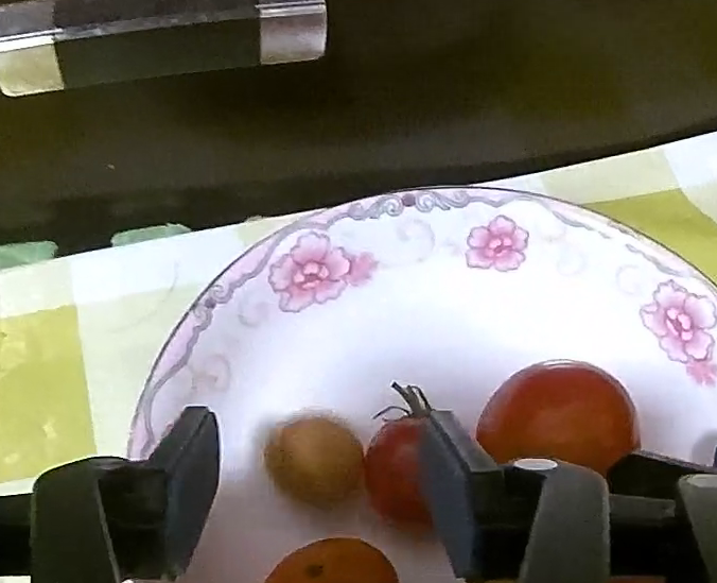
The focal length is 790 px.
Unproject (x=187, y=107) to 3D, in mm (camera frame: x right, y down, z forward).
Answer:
(-52, -56, 236)

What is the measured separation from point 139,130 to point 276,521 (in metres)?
0.125

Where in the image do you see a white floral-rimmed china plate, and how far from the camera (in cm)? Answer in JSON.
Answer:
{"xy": [551, 261], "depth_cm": 24.5}

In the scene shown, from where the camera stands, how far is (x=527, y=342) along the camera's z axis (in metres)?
0.242

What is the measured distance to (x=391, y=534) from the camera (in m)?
0.202

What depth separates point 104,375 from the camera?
0.763 ft

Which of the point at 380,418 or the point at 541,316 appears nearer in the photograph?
the point at 380,418

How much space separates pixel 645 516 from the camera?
10.0 cm

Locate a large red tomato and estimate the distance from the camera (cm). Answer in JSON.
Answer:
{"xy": [561, 415], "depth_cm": 18.8}

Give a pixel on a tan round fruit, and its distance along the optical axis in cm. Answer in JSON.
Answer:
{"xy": [314, 460], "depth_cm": 20.5}

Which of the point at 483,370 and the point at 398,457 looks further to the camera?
the point at 483,370

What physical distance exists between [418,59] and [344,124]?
0.108 feet

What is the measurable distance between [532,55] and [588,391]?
120 mm

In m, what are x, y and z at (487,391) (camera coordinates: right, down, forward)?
(0.038, 0.030, 0.232)

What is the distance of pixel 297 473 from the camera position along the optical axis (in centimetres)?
20.4

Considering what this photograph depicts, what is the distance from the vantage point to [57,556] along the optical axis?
0.265 feet

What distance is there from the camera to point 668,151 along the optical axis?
0.298m

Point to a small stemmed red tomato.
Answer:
[399,468]

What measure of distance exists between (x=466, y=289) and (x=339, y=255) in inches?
1.64

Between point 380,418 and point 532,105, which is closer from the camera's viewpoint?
point 380,418

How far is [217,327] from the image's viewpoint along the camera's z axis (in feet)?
0.702
